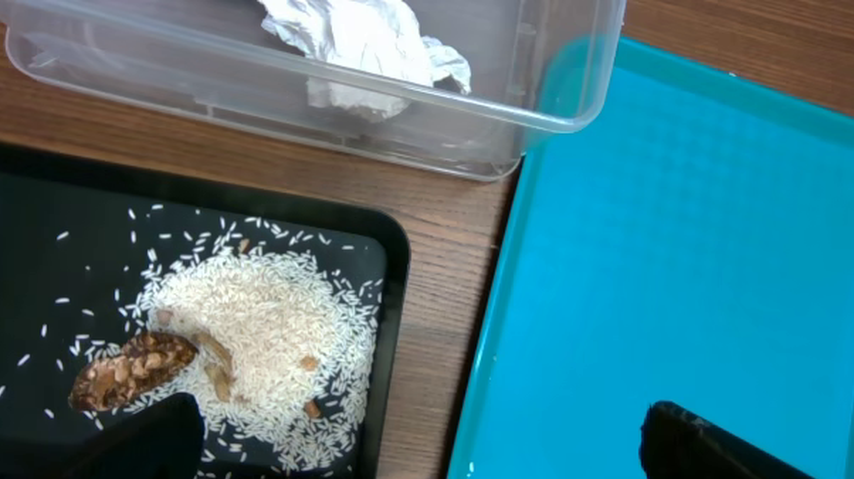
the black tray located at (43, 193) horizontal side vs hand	left
